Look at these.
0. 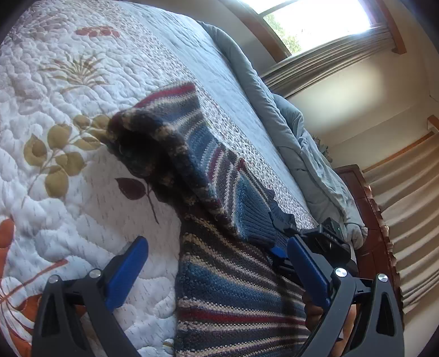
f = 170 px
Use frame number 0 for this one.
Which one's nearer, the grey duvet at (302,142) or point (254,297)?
That's point (254,297).
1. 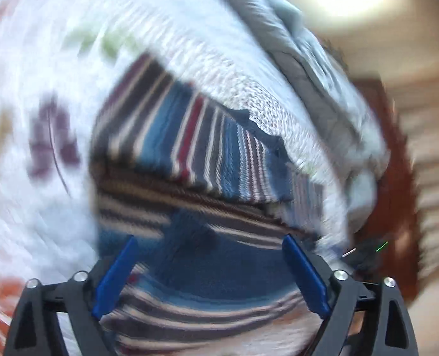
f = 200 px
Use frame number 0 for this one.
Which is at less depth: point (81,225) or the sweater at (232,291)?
Point (81,225), by the look of it.
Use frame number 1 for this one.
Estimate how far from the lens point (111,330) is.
Point (111,330) sits about 0.119 m away.
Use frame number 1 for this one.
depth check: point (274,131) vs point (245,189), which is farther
Farther: point (274,131)
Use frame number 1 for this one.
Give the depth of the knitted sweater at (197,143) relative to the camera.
Roughly 0.248 m.
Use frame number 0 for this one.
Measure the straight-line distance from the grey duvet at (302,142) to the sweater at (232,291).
My estimate is 0.898 m.
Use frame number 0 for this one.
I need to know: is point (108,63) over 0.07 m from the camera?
Yep
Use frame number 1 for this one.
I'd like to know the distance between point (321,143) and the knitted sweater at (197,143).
Best guess: 0.676 m.
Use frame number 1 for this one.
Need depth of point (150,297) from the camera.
Around 0.161 m.
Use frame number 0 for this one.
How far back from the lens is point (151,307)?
I'd say 0.097 m.
